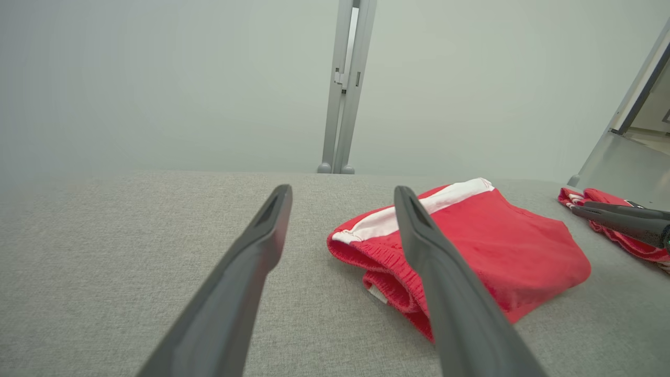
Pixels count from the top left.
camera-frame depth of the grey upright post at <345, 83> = 64.7 centimetres
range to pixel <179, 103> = 60.9 centimetres
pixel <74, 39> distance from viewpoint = 50.7 centimetres
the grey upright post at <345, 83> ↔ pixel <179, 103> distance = 40.9 centimetres
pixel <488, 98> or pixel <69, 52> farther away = pixel <488, 98>
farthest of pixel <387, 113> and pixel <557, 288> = pixel <387, 113>
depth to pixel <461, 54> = 64.7 centimetres
